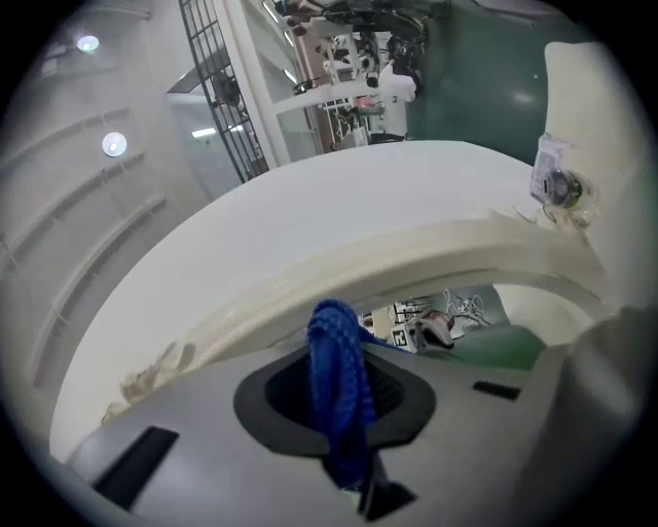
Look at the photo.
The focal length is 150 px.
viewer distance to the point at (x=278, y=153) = 108.8 inches
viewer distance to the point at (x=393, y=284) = 5.1 inches
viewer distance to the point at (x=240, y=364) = 2.6 inches
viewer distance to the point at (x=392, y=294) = 5.5 inches
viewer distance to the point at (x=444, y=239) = 4.5 inches
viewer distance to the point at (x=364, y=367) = 3.1 inches
